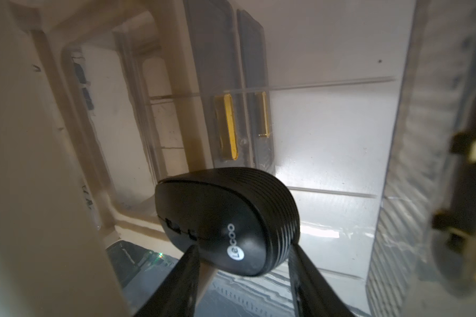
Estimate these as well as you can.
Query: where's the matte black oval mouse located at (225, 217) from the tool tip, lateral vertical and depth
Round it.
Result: Left by 1 cm, up by 1 cm, forward by 2 cm
